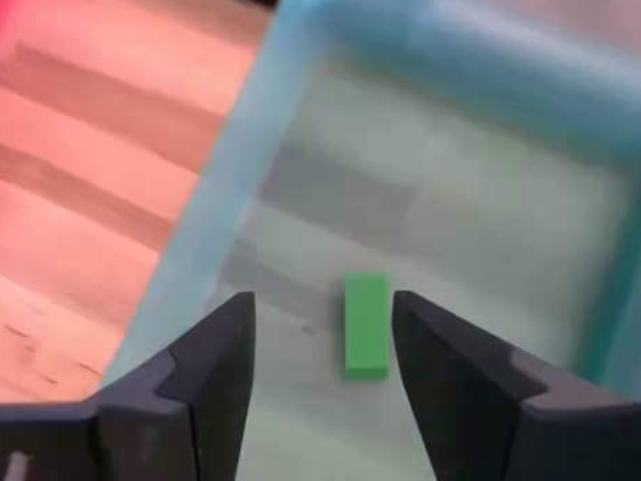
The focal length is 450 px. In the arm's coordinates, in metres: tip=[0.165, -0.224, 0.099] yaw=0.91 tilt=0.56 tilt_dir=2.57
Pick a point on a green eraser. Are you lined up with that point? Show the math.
Green eraser: pixel (364, 324)
Spot straight below the gripper: (324, 319)
Error right in the picture ~ 0.018 m
Error up in the picture ~ -0.002 m
Picture right, in the arm's axes = (cos(yaw), sin(yaw)) = (cos(0.91), sin(0.91)) = (0.614, 0.790)
Picture up, in the arm's axes = (-sin(yaw), cos(yaw)) = (-0.790, 0.614)
Move = error right * picture right + error up * picture up = 0.018 * (0.614, 0.790) + (-0.002) * (-0.790, 0.614) = (0.013, 0.013) m
Goal = tip + move = (0.165, -0.224) + (0.013, 0.013) = (0.178, -0.211) m
Length of the move = sqrt(0.013**2 + 0.013**2) = 0.018 m
Lined up (within 0.02 m)? 0.018 < 0.02, so yes
